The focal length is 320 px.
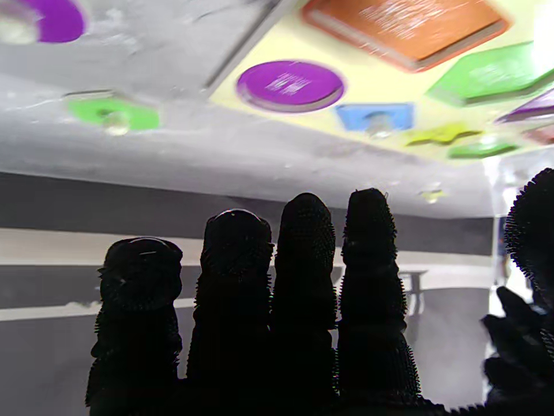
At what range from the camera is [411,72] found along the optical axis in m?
0.13

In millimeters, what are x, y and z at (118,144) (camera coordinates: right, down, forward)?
(-120, -48, 245)

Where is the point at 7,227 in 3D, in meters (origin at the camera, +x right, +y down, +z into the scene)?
(-0.289, 0.021, 0.348)

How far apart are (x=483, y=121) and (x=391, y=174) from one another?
0.17m

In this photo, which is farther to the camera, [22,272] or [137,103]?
[22,272]

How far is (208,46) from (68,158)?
0.759 feet

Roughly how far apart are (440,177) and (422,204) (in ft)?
0.86

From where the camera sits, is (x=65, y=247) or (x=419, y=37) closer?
(x=419, y=37)

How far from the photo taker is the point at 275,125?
199 mm

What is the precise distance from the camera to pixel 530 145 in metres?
0.22

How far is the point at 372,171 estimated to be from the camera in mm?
328

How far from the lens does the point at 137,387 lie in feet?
0.26

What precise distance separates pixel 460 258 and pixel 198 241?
2.741 feet

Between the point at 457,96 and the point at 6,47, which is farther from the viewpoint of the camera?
the point at 457,96

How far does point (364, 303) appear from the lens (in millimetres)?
90

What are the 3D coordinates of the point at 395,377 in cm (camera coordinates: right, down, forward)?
(3.3, 4.6, 8.4)

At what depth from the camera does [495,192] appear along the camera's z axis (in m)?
0.44

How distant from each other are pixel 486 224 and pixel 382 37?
1150mm

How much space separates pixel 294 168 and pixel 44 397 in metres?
0.38

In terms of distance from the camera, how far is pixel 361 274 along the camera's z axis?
0.09m

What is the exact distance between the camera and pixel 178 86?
153 mm

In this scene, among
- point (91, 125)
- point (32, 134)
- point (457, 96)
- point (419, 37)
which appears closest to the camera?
point (419, 37)

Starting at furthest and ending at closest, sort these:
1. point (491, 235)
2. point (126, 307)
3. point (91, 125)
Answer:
point (491, 235) > point (91, 125) > point (126, 307)
